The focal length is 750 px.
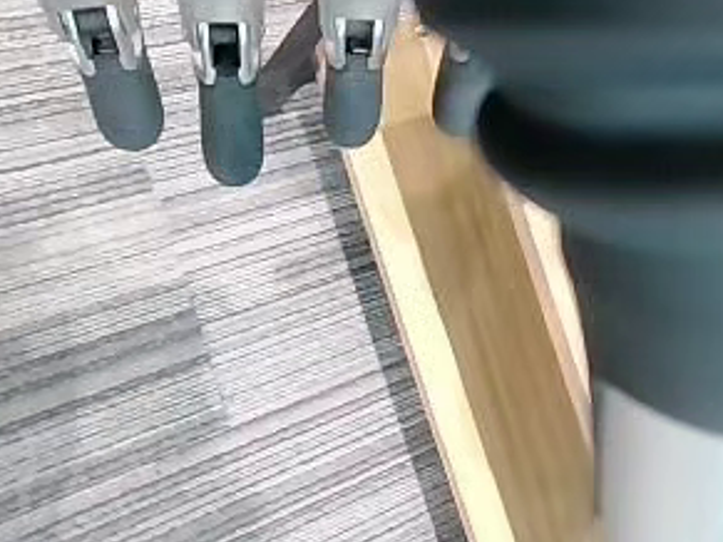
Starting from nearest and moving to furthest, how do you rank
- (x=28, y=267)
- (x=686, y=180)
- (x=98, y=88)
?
(x=686, y=180) < (x=98, y=88) < (x=28, y=267)

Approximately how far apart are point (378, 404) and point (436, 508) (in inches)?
4.02

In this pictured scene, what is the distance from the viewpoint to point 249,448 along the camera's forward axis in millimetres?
577

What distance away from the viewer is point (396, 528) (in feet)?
2.050

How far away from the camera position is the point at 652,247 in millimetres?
62

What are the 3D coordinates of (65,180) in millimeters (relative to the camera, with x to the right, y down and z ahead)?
(-218, -67, 535)

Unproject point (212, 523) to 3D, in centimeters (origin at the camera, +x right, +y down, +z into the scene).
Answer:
(-11.3, 19.0, 55.8)

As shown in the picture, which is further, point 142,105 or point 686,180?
point 142,105

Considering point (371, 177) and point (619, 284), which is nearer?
point (619, 284)

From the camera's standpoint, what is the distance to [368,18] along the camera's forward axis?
0.148 meters

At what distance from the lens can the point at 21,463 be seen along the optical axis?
504 mm

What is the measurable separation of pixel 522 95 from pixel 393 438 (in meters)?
0.590

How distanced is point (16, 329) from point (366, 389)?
279mm

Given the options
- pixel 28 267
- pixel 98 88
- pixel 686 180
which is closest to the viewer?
pixel 686 180

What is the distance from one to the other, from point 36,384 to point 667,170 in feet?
1.729

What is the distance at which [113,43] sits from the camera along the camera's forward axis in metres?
0.137

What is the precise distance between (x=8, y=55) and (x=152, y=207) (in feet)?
0.490

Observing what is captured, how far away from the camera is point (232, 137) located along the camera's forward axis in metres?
0.169

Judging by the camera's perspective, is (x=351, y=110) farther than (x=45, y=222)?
No

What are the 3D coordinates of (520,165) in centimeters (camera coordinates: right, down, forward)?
(1.4, -0.9, 6.8)

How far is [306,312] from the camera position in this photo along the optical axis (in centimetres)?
61.1

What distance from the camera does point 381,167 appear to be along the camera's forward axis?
0.537m

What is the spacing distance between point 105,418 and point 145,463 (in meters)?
0.044
